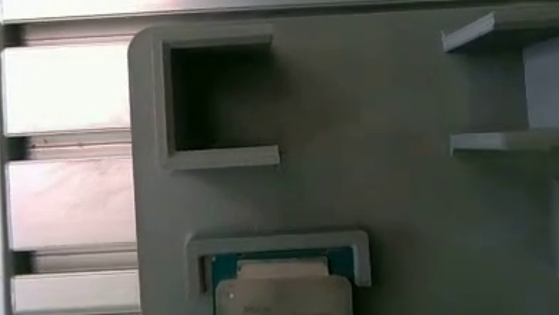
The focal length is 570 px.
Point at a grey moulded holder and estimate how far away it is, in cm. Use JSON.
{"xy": [541, 73], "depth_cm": 18.2}
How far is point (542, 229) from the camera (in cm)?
19.1
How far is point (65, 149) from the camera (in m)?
0.20
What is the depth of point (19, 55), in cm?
19.9
